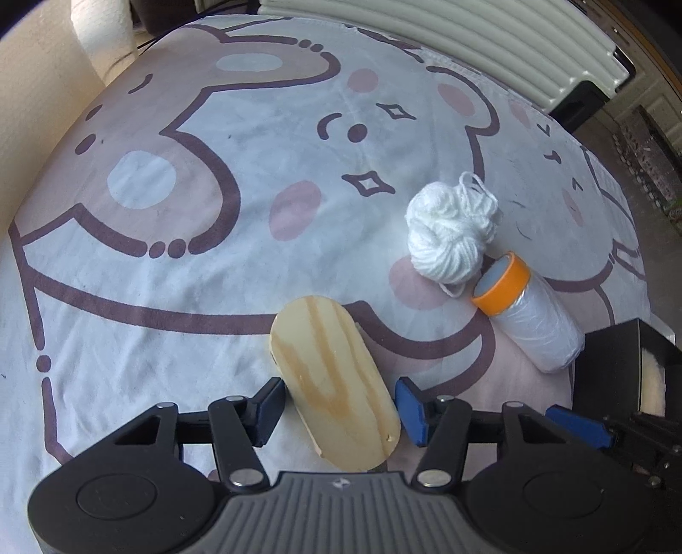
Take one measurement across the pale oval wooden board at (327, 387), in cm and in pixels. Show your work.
True span ~ 4.1 cm
Endpoints: (294, 403), (375, 365)
Apparent span = sqrt((375 - 294)**2 + (403 - 365)**2) = 89 px
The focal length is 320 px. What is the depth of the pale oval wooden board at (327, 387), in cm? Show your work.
Distance = focal length * true span / apparent span = 320 * 4.1 / 89 = 14.7 cm
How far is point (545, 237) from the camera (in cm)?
24.2
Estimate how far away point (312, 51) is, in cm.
24.6
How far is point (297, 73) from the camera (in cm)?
23.3
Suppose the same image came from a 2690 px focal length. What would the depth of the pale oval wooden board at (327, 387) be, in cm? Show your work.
Distance = focal length * true span / apparent span = 2690 * 4.1 / 89 = 123.9 cm
